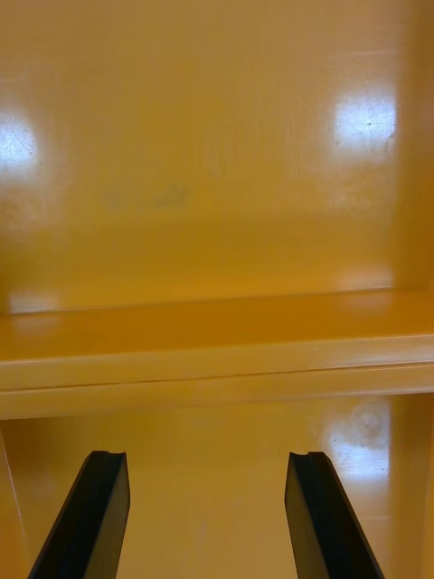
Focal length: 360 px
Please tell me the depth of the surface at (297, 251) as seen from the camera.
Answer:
about 8.6 in
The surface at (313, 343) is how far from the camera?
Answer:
about 6.5 in
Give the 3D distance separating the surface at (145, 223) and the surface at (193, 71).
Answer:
about 3.5 in
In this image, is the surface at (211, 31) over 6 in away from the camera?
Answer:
yes
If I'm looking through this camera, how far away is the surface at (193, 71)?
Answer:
about 7.6 in
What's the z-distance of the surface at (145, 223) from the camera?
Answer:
about 8.4 in
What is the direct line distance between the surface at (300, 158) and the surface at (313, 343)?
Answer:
about 4.3 in
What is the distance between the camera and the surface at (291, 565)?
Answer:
about 10.8 in
